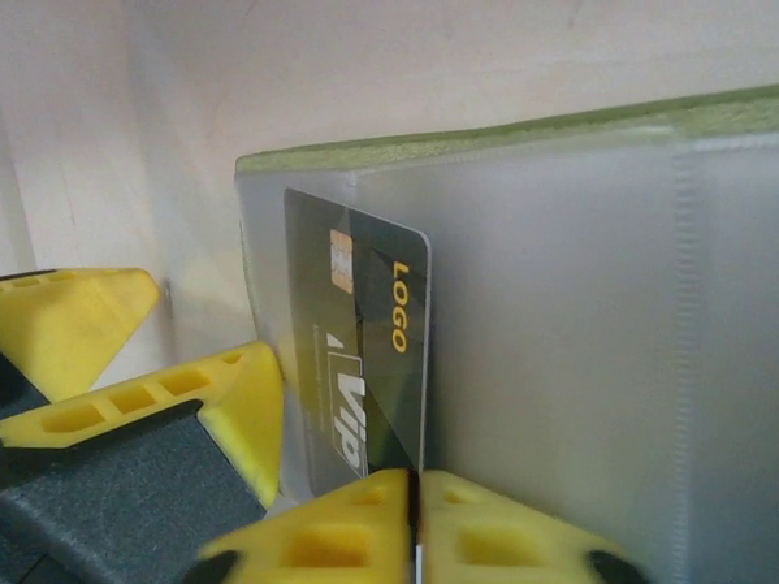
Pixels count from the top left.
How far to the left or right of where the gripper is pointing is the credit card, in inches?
Approximately 0.4 in left.
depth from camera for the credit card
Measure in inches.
Approximately 4.0 in.
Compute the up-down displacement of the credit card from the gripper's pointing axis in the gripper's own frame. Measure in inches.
That's 1.3 in up, gripper frame.
